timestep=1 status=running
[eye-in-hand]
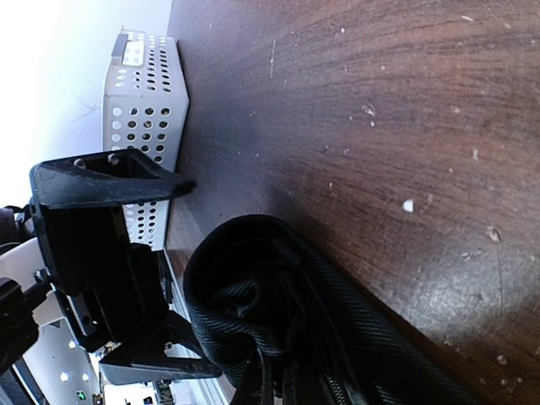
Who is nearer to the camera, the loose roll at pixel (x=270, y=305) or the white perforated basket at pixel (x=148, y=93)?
the loose roll
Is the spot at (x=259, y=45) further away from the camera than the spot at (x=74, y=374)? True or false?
false
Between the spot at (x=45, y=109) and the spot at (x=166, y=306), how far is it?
57.5 cm
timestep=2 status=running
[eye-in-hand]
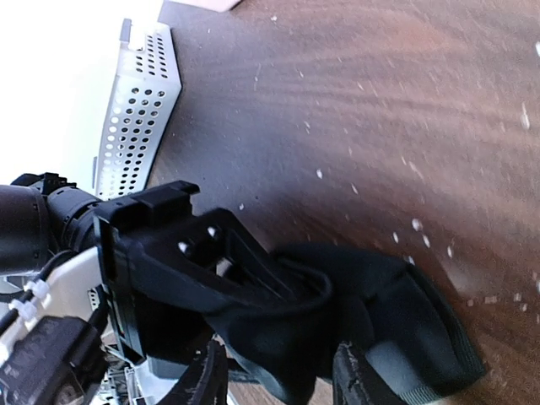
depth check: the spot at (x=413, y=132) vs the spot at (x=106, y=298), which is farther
the spot at (x=106, y=298)
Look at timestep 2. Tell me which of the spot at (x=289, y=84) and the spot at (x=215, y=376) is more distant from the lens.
the spot at (x=289, y=84)
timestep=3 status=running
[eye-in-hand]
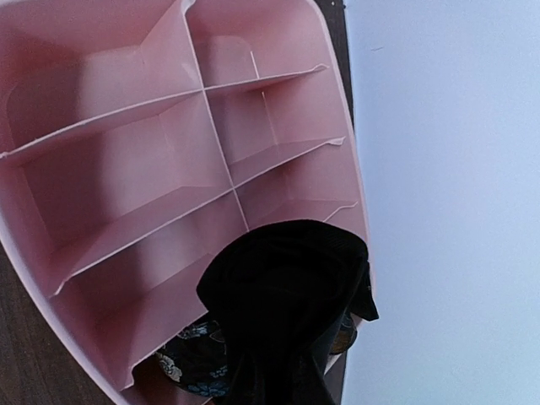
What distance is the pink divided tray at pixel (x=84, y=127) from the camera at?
11.1 cm
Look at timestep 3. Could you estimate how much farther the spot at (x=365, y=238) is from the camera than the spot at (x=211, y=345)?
11.5 cm
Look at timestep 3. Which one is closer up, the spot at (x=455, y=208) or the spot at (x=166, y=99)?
the spot at (x=166, y=99)
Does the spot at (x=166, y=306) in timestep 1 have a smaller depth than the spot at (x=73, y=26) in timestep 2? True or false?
true
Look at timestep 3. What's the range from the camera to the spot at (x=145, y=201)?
18.8 cm
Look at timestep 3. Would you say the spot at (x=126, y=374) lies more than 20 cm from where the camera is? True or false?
false
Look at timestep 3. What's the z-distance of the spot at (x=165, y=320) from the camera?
14.9 cm
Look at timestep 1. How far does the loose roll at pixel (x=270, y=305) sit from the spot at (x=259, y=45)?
11.6 cm
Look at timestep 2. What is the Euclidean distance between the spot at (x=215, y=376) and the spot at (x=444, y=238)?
8.8 cm
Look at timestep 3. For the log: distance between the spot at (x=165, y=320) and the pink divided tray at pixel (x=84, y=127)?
11.4 cm
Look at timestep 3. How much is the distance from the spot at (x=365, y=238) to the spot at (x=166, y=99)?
20.5 cm
